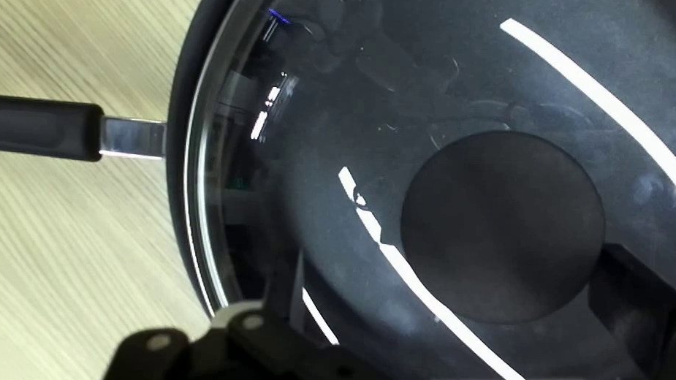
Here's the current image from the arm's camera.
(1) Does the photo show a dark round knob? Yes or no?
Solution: Yes.
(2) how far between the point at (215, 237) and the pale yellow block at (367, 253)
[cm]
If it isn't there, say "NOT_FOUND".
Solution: NOT_FOUND
